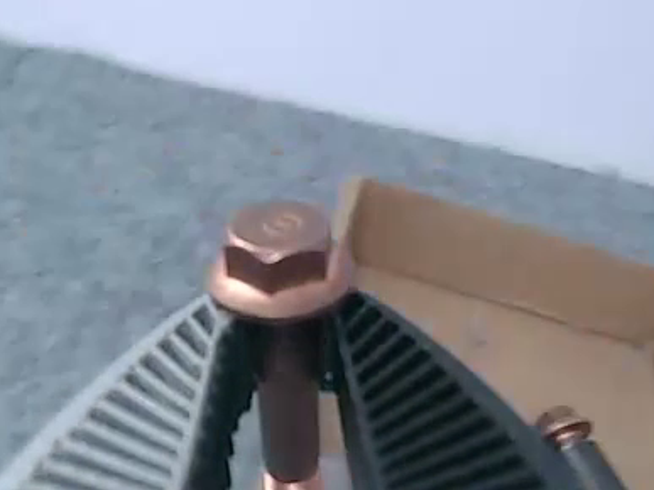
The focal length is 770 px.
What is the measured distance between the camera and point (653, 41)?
37.5 cm

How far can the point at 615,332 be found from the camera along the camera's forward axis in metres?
0.291

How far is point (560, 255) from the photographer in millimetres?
273

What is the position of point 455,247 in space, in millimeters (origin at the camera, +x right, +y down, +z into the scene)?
(47, 1, 277)

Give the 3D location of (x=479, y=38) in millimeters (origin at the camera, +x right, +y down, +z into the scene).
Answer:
(76, -103, 377)

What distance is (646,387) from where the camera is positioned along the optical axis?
0.279 metres

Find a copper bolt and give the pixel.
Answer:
[286, 387]

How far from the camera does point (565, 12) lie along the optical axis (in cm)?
36.7

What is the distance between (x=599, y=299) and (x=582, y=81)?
0.506 ft

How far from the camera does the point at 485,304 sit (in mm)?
286

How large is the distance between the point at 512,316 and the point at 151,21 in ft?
0.738

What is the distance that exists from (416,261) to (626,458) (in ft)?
0.311

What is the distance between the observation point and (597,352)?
0.285 metres

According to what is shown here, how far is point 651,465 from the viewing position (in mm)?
250

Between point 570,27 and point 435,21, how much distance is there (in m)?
0.067
